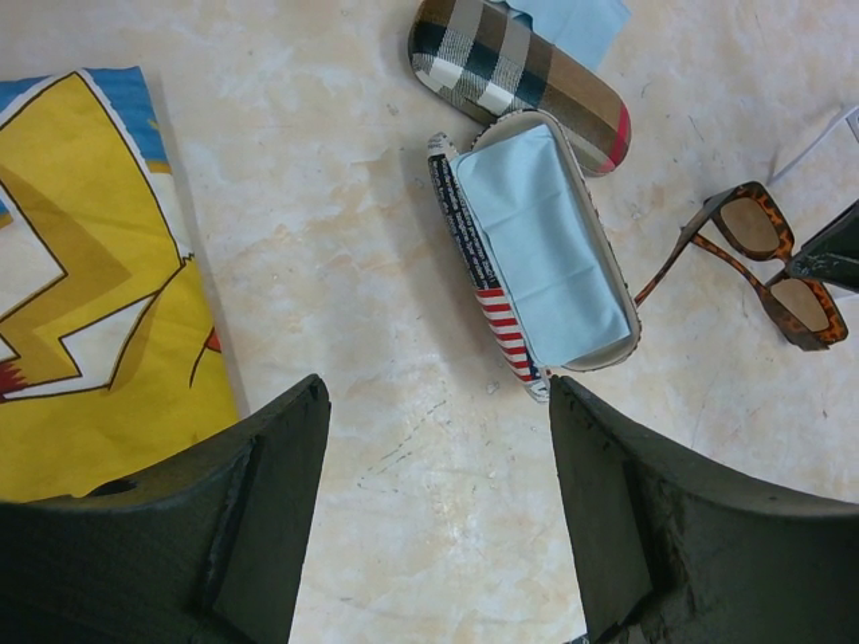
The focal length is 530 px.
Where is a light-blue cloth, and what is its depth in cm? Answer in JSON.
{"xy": [514, 181], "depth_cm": 31.2}
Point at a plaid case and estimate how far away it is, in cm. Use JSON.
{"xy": [473, 54], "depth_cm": 29.3}
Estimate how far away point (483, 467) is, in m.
0.311
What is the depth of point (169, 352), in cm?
23.4
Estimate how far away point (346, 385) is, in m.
0.285
